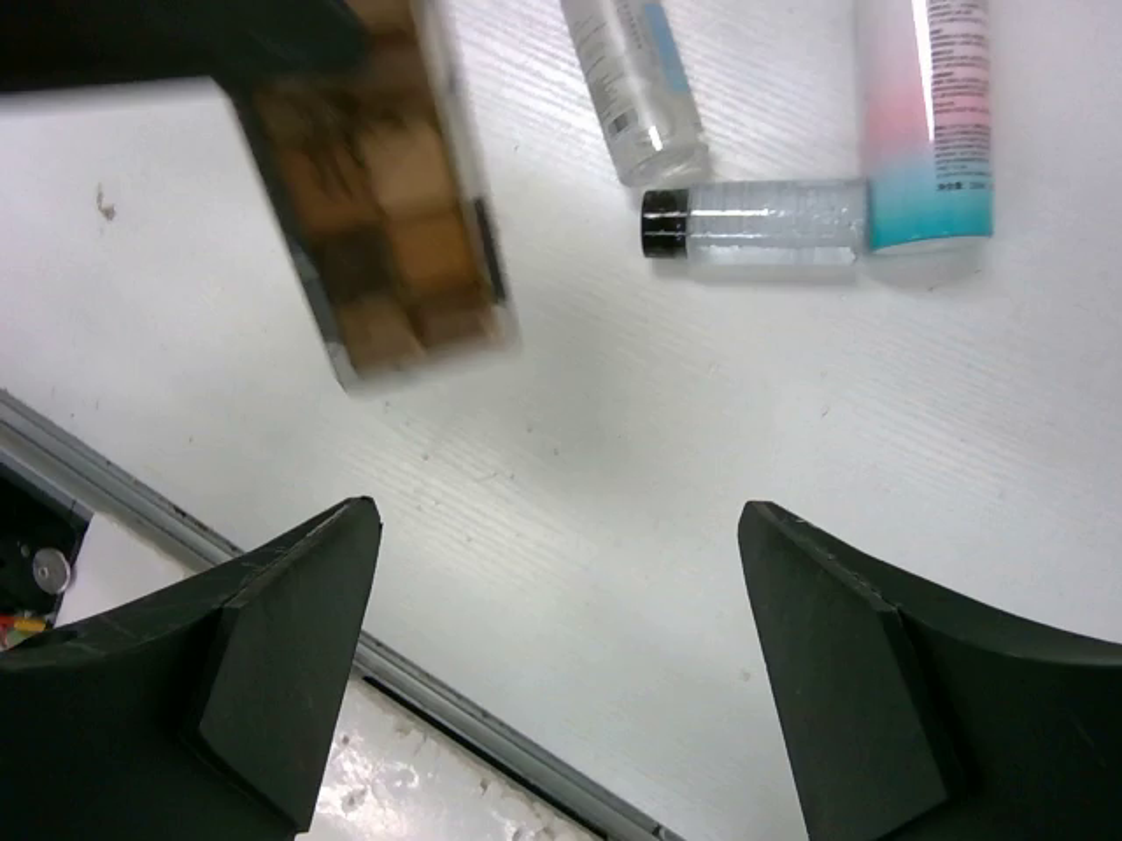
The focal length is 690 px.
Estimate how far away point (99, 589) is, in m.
0.427
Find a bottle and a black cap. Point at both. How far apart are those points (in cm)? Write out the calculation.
Bottle: at (624, 44), depth ≈ 28.0 cm
Black cap: at (663, 205), depth ≈ 29.0 cm
Difference across the image ≈ 6.6 cm
Depth difference = 29.0 - 28.0 = 1.0 cm
Total distance = sqrt(difference across the image^2 + depth difference^2) = sqrt(6.6^2 + 1.0^2) = 6.7 cm
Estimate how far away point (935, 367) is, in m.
0.294
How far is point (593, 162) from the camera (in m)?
0.325
